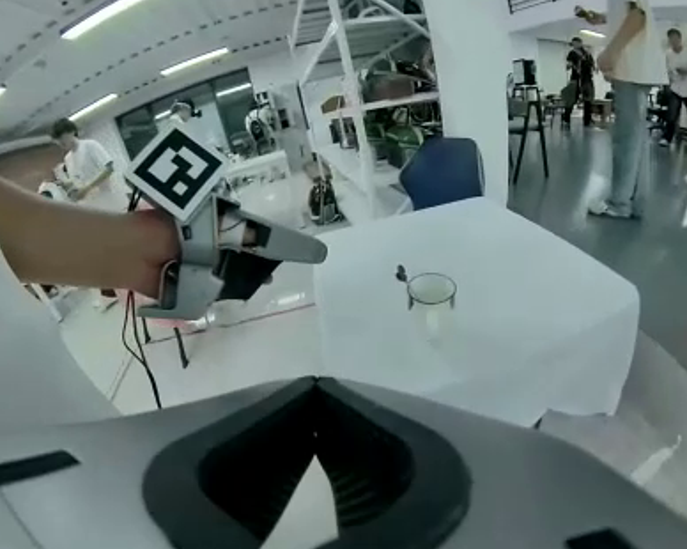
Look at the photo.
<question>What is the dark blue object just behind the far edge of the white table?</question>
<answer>It is a chair.</answer>
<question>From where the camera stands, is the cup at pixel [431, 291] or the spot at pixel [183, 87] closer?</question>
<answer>the cup at pixel [431, 291]</answer>
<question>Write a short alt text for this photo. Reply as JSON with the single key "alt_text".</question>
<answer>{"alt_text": "Wide-angle view of a clear cup on a white-topped table, with an arm and a device bearing a black-and-white square marker on the left, and people in a bright workshop behind."}</answer>
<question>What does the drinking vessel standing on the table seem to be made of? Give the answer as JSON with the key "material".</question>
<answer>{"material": "clear glass or clear plastic"}</answer>
